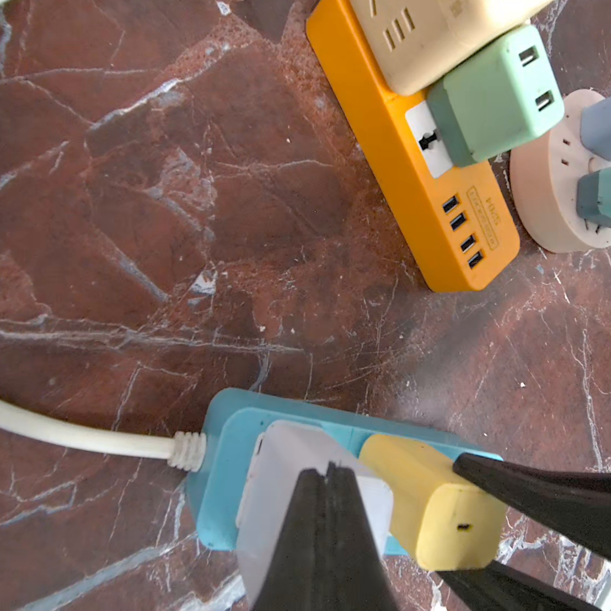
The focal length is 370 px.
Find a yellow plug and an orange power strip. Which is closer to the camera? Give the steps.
Yellow plug: at (447, 520), depth ≈ 12.7 cm
Orange power strip: at (444, 201), depth ≈ 18.9 cm
Comparison: 12.7 < 18.9
Closer to the camera: yellow plug
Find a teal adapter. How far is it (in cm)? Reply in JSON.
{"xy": [495, 104], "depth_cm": 15.8}
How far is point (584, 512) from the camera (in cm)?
11.1
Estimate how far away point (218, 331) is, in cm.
16.8
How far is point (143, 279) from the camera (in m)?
0.155
